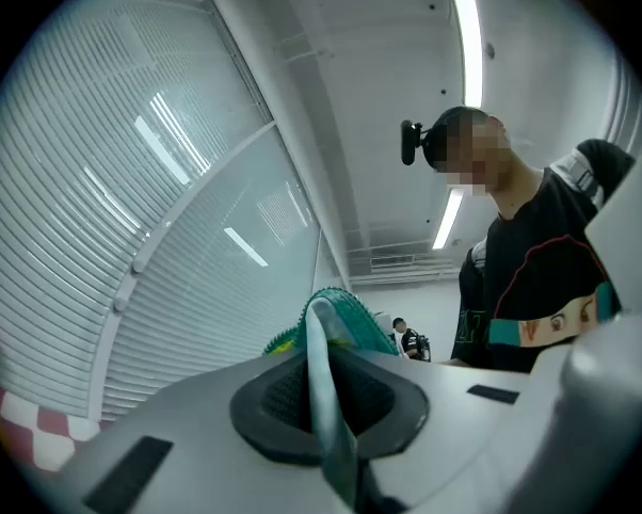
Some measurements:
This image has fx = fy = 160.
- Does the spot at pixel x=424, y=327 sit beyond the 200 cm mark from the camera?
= yes
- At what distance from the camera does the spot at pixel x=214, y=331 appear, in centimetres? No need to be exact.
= 46
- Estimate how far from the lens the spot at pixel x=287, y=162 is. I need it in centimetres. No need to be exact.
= 111
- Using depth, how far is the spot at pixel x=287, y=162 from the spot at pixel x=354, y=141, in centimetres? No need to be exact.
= 127
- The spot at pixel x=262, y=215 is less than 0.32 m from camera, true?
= no
